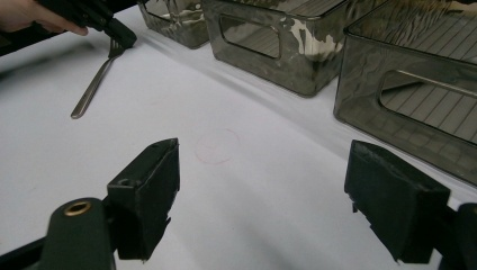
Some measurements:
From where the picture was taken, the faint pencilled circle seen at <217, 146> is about 8.3 inches away.
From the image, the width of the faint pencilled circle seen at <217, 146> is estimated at 1.5 inches.
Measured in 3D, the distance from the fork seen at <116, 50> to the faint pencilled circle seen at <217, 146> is 10.7 inches.
